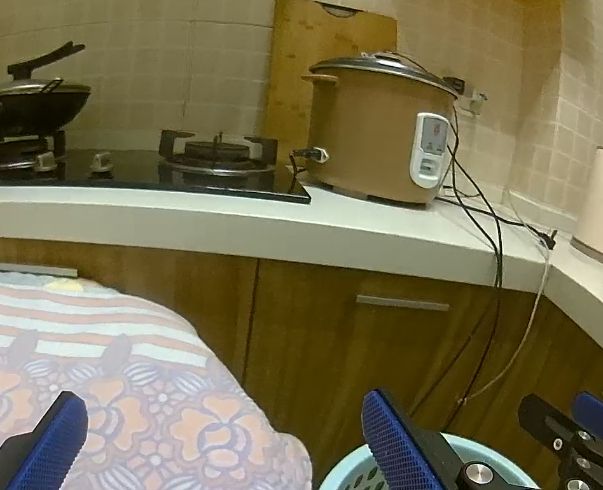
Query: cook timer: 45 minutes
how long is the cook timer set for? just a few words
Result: 45 minutes
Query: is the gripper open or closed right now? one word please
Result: open
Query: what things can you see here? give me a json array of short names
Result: ["rice cooker", "gas stove", "pan with lid", "wooden board", "power cords", "countertop", "cabinets", "patterned cloth", "light blue basket", "gripper fingers"]
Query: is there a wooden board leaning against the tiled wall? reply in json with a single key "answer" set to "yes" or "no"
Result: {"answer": "yes"}
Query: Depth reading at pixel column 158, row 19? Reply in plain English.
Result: The camera is 84.6 cm from pixel column 158, row 19.
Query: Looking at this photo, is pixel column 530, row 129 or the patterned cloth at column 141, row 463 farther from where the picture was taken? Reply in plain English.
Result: Pixel column 530, row 129, by depth.
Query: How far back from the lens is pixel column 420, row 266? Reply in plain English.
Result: Around 49.0 cm.
